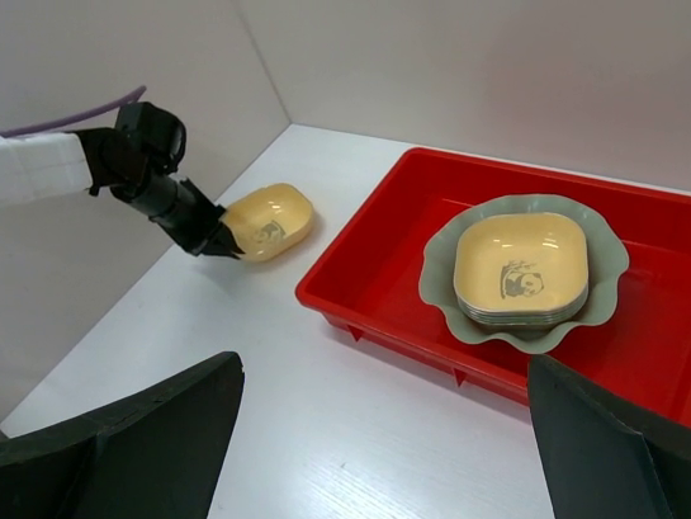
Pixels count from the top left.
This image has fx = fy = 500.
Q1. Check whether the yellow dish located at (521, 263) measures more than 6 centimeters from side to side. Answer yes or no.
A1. Yes

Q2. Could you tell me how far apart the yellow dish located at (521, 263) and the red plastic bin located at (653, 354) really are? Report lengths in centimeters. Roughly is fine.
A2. 17

